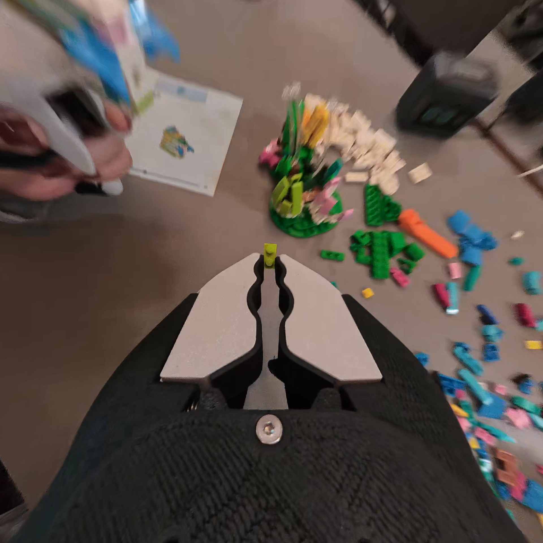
Q: Taking 0.5 m as the threshold, is the surface at [290, 184] beyond it from the camera?
A: Yes B: No
A: B
Q: Please report the distance between the lens and the surface at [157, 71].
A: 0.053 m B: 0.115 m C: 0.250 m D: 0.545 m
A: C
Q: How far off is the surface at [456, 99] from whoever took this picture?
A: 0.240 m B: 0.159 m
A: A
Q: how far apart the surface at [220, 324] and the surface at [49, 81]
A: 0.030 m B: 0.052 m C: 0.018 m D: 0.090 m
A: D
Q: Of the two, the surface at [49, 81] and the surface at [166, 467], which one is farther back?
A: the surface at [166, 467] B: the surface at [49, 81]
A: B
Q: The surface at [493, 219] vs the surface at [220, 324], which is nearer the lens?
A: the surface at [493, 219] B: the surface at [220, 324]
A: B
